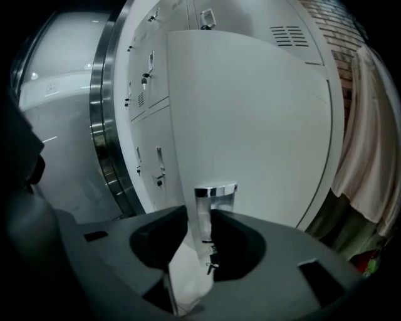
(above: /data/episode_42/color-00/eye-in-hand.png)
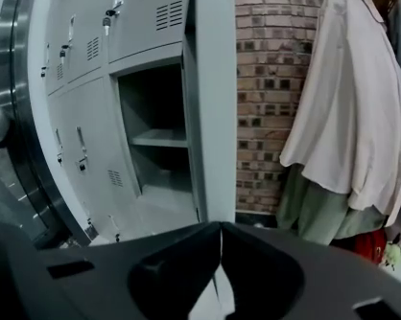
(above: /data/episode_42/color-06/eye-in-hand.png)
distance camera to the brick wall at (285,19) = 0.398 m.
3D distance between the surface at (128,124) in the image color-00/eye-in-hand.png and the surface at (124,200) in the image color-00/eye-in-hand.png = 0.683 m.
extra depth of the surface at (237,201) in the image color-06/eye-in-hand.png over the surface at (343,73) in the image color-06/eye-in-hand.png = 0.678 m.
